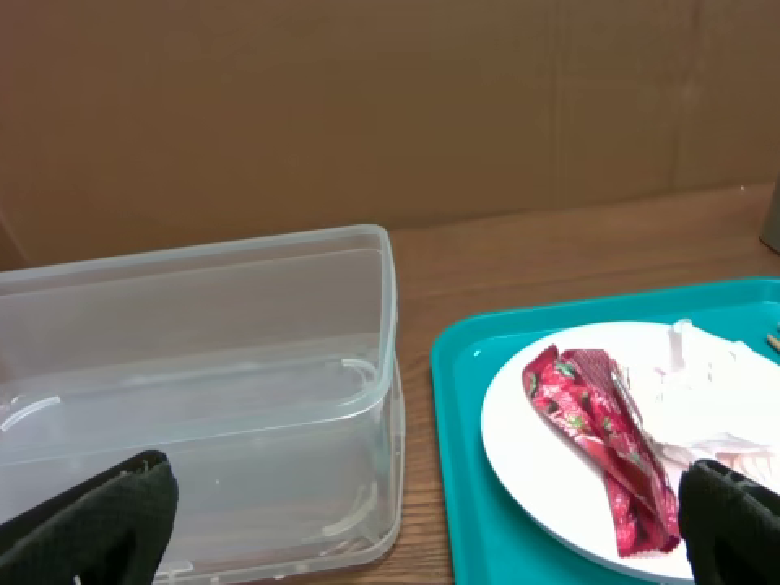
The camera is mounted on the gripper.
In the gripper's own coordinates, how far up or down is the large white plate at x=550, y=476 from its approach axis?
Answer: It's 14 cm down.
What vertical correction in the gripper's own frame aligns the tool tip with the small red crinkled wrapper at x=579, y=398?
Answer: You'd move 12 cm down.
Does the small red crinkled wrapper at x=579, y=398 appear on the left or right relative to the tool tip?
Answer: My answer: right.
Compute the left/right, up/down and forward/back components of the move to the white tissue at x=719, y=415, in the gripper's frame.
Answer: The gripper should go 14 cm right, 10 cm down and 14 cm forward.
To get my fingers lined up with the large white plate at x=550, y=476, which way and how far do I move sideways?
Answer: Should be 6 cm right.
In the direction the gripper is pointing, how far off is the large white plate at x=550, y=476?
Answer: 14 cm forward.
